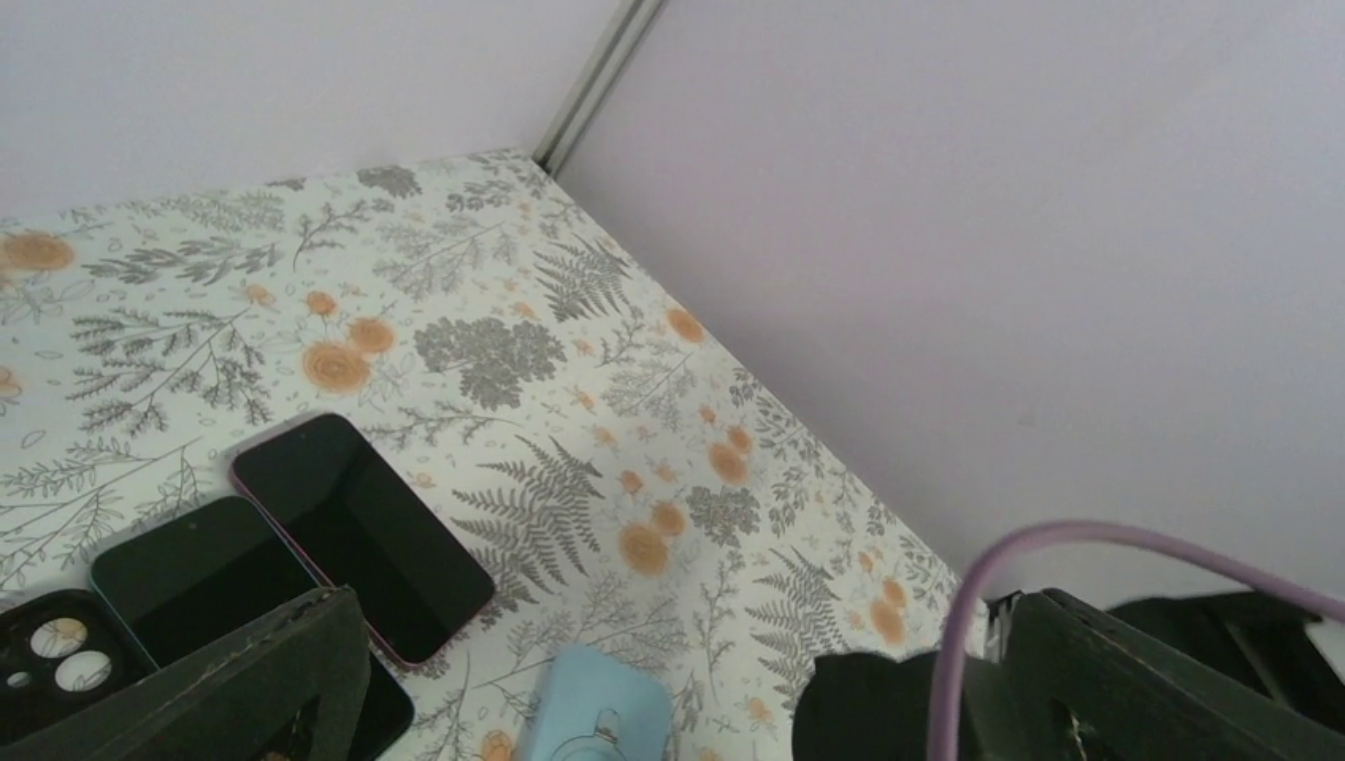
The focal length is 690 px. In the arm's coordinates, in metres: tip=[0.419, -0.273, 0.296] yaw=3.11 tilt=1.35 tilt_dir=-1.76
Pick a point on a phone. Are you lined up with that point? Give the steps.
Phone: pixel (367, 535)
Spot straight below the gripper: below the picture
Gap right in the picture ≈ -0.027 m
Gap up in the picture ≈ 0.176 m
Picture right, in the arm's axes = (cos(yaw), sin(yaw)) = (cos(3.11), sin(3.11)) = (-1.000, 0.032)
Picture up, in the arm's axes = (-sin(yaw), cos(yaw)) = (-0.032, -1.000)
Move = gap right × picture right + gap up × picture up = -0.027 × (-1.000, 0.032) + 0.176 × (-0.032, -1.000) = (0.021, -0.177) m
Target = tip + move = (0.419, -0.273) + (0.021, -0.177) = (0.440, -0.450) m
Distance to move = √(0.021² + (-0.177)²) = 0.178 m
Lined up (within 0.02 m)? 0.178 ≥ 0.02, so no
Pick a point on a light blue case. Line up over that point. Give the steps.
Light blue case: pixel (605, 709)
Spot straight below the gripper: below the picture
Gap right in the picture ≈ 0.127 m
Gap up in the picture ≈ 0.122 m
Picture right, in the arm's axes = (cos(yaw), sin(yaw)) = (cos(3.11), sin(3.11)) = (-1.000, 0.032)
Picture up, in the arm's axes = (-sin(yaw), cos(yaw)) = (-0.032, -1.000)
Move = gap right × picture right + gap up × picture up = 0.127 × (-1.000, 0.032) + 0.122 × (-0.032, -1.000) = (-0.131, -0.118) m
Target = tip + move = (0.419, -0.273) + (-0.131, -0.118) = (0.288, -0.391) m
Distance to move = √((-0.131)² + (-0.118)²) = 0.176 m
Lined up already (within 0.02 m)? 0.176 ≥ 0.02, so no
